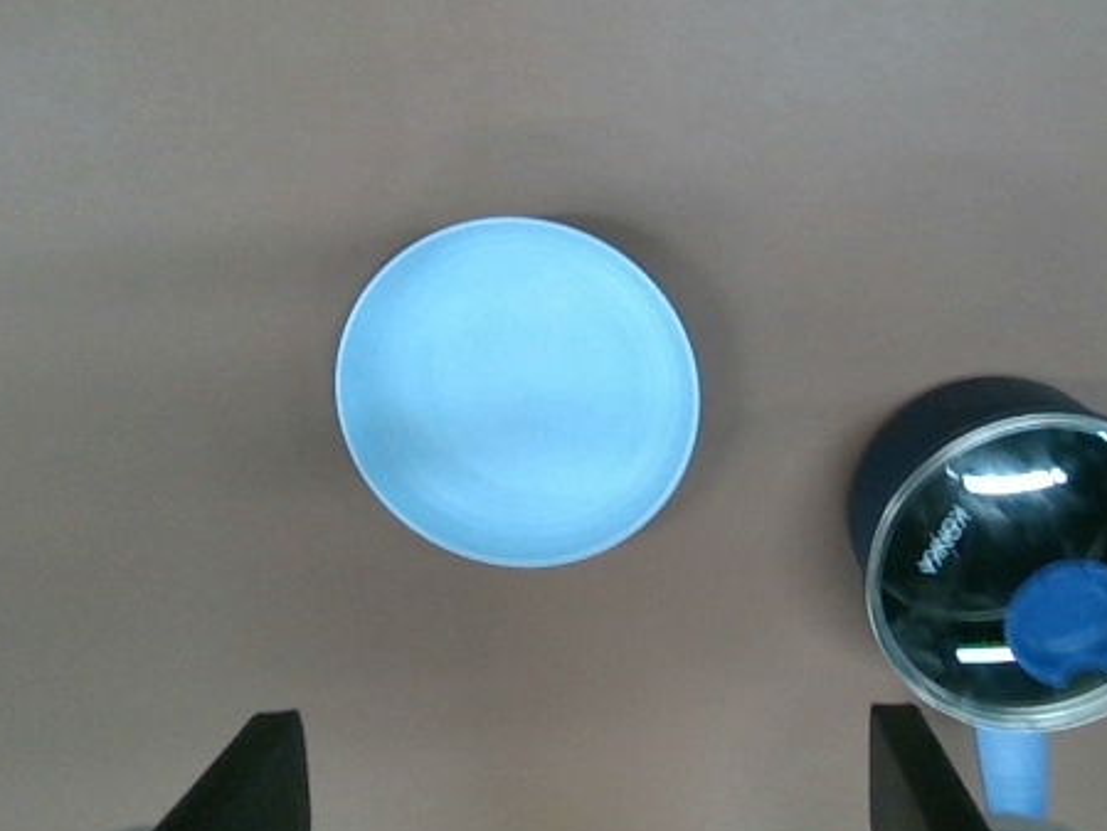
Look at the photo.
Teleop here, how wide is the light blue matte plate so I can set the jaws, in cm? 20.1 cm
At what distance from the camera does the light blue matte plate appear, in cm? 54.3 cm
